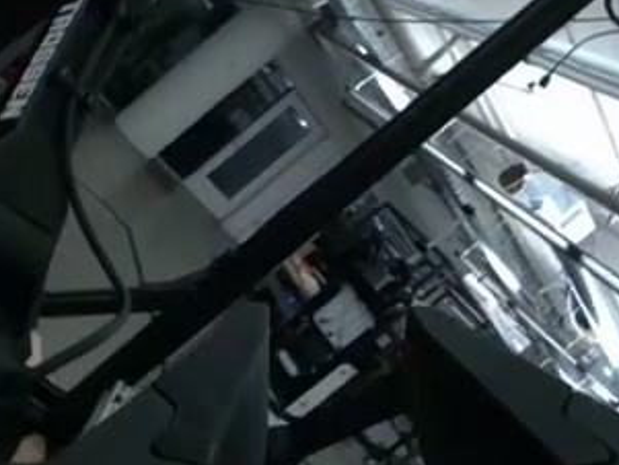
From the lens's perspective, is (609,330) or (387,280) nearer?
(387,280)

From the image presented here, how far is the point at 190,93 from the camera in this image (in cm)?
467.2

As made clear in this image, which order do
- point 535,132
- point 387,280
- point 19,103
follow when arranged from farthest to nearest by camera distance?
point 535,132
point 387,280
point 19,103

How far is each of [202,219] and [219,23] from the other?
1403 mm

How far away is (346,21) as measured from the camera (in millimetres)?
4811

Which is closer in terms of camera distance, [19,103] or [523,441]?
[523,441]

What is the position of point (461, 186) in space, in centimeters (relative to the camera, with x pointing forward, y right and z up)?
(479.3, 107.9, 33.2)

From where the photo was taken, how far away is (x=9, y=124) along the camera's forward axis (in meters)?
0.363

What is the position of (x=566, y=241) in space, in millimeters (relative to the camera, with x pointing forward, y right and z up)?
(4667, 1771, -62)

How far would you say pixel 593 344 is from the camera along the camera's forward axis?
4986 mm

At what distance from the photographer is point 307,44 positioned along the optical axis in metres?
4.792

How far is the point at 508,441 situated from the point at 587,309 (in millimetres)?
5289

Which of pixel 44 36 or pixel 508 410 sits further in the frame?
pixel 44 36

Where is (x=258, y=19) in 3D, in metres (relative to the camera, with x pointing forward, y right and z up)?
(4.680, -0.369, 1.509)

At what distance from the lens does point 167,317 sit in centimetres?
72.1

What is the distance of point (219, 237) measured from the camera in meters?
4.851

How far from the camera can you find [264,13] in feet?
15.367

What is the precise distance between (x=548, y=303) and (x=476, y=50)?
14.695ft

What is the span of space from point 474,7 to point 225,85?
1.760m

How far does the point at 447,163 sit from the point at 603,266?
50.36 inches

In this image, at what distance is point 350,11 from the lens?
4.769 meters

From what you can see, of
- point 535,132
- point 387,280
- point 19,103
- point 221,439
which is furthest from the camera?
point 535,132

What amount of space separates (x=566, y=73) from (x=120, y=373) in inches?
142.03
